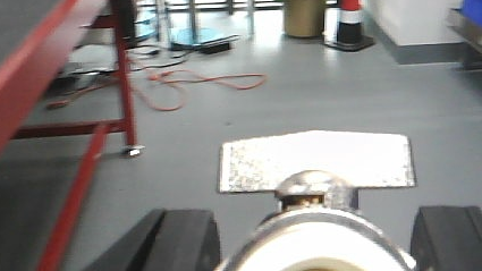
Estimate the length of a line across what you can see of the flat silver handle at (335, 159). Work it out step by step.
True size ~ 9.3 cm
Edge pixels: (220, 163), (412, 157)
Size in pixels = sqrt((412 - 220)**2 + (163 - 157)**2) = 192 px
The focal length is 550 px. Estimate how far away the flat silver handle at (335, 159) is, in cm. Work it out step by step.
Distance = focal length * true size / size in pixels = 550 * 9.3 / 192 = 26.6 cm
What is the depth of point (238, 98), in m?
2.714
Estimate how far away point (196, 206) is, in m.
1.883
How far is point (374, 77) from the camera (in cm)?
295.6
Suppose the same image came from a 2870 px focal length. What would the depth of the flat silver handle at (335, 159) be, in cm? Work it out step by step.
Distance = focal length * true size / size in pixels = 2870 * 9.3 / 192 = 139.0 cm
